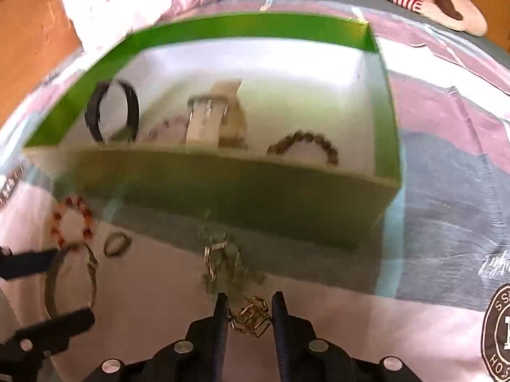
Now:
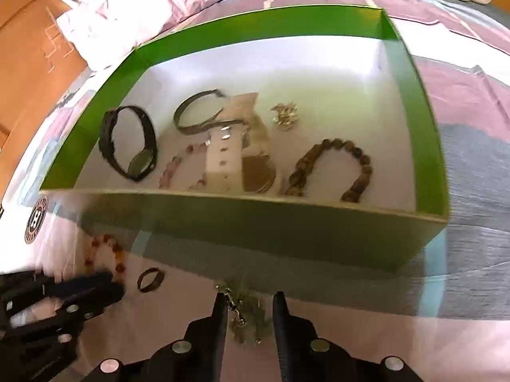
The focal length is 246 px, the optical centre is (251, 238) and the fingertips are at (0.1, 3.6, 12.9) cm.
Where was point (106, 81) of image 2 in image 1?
[96, 61]
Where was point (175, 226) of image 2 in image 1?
[147, 193]
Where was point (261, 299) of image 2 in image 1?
[220, 260]
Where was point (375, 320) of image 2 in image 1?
[332, 295]
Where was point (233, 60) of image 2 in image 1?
[222, 56]
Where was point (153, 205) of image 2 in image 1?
[130, 168]
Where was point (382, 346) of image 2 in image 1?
[339, 322]
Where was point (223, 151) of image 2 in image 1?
[204, 121]
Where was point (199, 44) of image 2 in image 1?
[193, 36]
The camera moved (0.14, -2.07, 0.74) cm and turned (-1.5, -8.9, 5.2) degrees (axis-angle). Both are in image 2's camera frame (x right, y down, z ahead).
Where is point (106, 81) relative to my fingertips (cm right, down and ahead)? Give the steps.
In image 1: (96, 61)
Lens distortion: too large to triangulate
Estimated depth ≈ 18.7 cm
Right of the camera ≈ -15.4 cm
Down from the camera ≈ -16.6 cm
From the fingertips = (right, down, depth) − fingertips = (-15.4, -16.6, 18.7) − (0.1, 3.6, 12.9) = (-15.5, -20.2, 5.8) cm
Is that point where the fingertips would close? no
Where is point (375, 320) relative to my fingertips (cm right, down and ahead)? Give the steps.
In image 1: (332, 295)
Lens distortion: too large to triangulate
Estimated depth ≈ 11.7 cm
Right of the camera ≈ 6.8 cm
Down from the camera ≈ 4.5 cm
From the fingertips = (right, down, depth) − fingertips = (6.8, 4.5, 11.7) − (0.1, 3.6, 12.9) = (6.7, 0.9, -1.2) cm
Is that point where the fingertips would close? no
